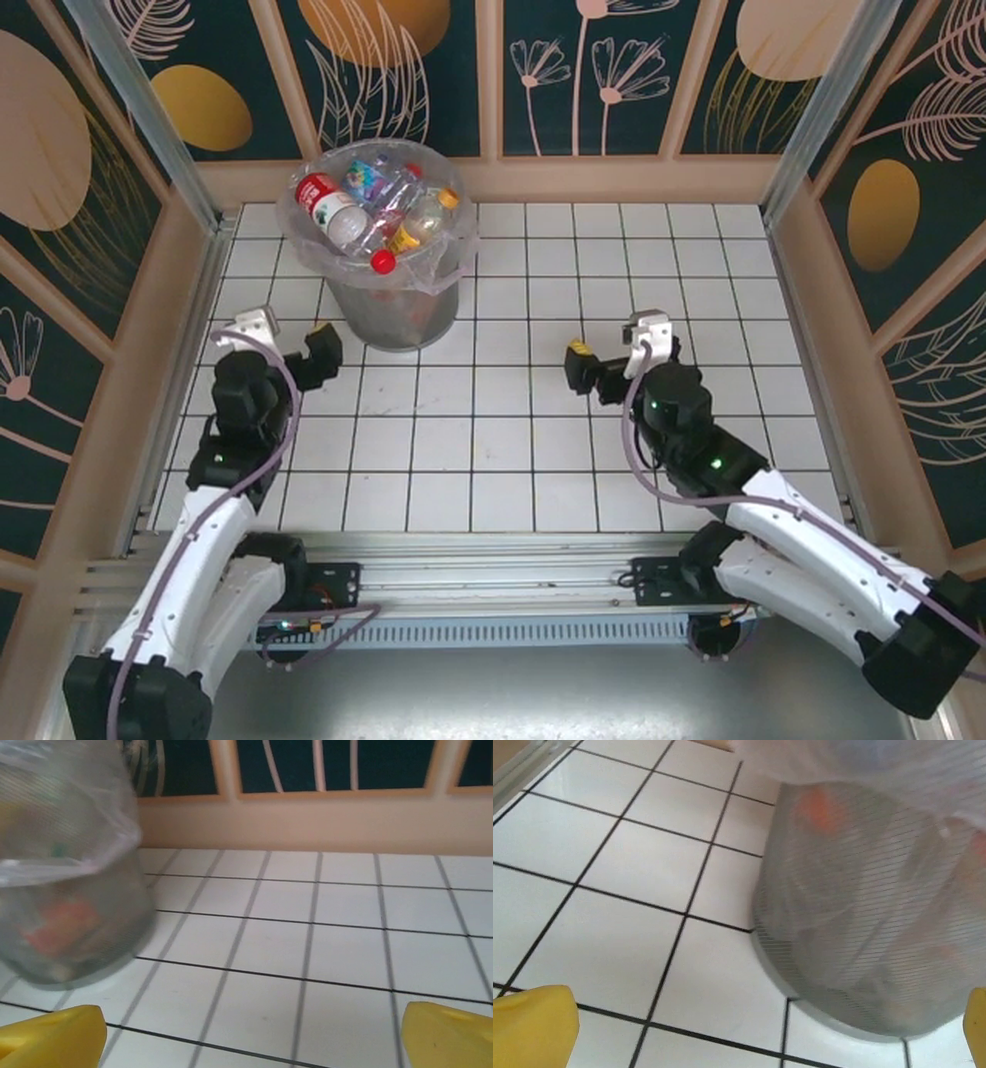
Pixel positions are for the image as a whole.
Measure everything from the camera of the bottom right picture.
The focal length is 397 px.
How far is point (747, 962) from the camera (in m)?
0.33
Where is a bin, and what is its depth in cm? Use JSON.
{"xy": [867, 951], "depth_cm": 25.1}
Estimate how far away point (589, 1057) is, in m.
0.25
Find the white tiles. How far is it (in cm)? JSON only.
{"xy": [598, 951], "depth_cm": 30.5}
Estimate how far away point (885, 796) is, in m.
0.18
